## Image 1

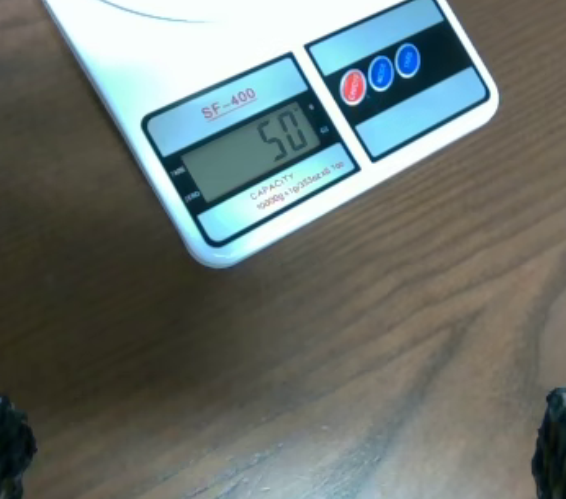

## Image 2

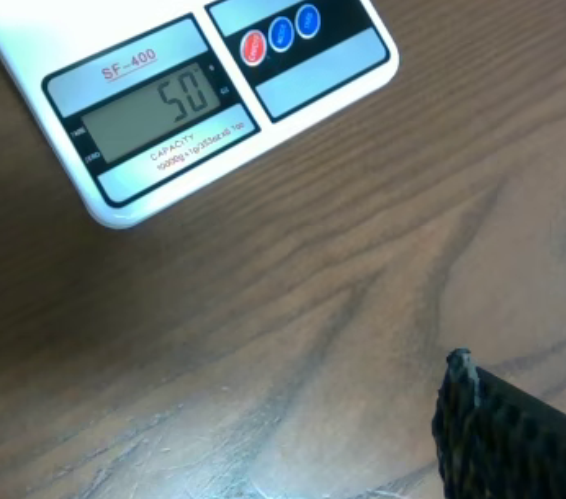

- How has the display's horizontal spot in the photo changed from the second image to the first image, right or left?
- Right
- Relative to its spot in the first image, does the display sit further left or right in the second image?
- Left
